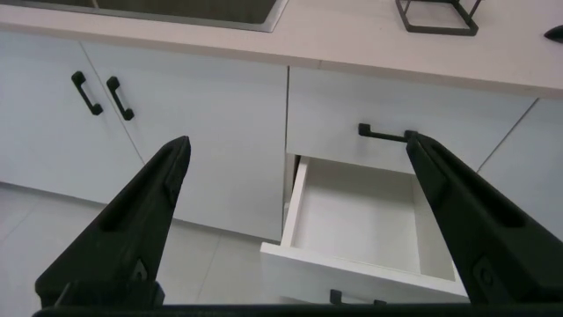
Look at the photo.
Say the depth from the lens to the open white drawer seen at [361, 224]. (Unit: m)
0.715 m
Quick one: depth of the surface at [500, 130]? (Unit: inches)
18.9 in
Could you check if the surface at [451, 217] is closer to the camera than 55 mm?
No
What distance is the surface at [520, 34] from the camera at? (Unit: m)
0.507 m
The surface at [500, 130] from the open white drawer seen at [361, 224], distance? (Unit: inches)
14.0 in
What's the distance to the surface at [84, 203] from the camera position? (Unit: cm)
115.8 cm
